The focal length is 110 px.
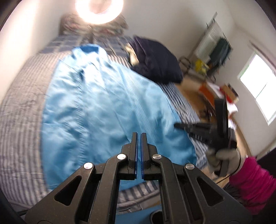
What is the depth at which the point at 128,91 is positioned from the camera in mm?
434

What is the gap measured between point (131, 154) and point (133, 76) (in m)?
0.453

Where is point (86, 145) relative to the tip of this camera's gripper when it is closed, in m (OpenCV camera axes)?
(-0.134, 0.060, 0.106)

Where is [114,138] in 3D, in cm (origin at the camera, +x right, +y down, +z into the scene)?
(-7.0, 8.5, 28.8)

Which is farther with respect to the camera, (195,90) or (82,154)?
(195,90)

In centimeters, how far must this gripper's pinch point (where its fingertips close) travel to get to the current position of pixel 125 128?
19.9

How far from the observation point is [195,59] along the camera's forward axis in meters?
1.997

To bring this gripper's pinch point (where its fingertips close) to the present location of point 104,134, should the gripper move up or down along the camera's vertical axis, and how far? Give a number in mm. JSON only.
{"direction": "down", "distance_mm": 36}

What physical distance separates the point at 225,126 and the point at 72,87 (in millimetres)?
467

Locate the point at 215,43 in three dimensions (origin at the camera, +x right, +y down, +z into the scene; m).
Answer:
(1.746, -1.499, 1.576)

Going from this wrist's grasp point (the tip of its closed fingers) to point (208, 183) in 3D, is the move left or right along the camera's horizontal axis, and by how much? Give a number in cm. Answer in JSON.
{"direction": "right", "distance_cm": 4.4}

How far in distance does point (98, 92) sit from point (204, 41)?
2281 millimetres

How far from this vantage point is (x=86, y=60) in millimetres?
456

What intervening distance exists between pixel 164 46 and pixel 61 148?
0.799m

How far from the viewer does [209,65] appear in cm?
212.5

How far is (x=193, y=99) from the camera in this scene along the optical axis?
4.934 feet

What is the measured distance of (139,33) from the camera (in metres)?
1.410

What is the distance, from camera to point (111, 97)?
0.387 m

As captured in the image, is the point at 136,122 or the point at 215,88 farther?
the point at 215,88

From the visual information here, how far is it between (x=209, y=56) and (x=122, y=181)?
2.852 m

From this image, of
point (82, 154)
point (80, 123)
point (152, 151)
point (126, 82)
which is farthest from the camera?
point (126, 82)

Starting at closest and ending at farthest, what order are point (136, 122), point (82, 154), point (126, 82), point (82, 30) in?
point (82, 154) < point (136, 122) < point (126, 82) < point (82, 30)

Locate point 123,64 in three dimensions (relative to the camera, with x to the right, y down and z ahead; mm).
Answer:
(-93, -278, 617)

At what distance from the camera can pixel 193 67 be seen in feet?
6.707

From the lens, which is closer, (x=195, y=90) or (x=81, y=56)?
(x=81, y=56)

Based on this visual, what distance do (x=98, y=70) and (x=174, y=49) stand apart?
78.94 inches

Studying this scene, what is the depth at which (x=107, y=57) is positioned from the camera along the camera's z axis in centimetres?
53.8
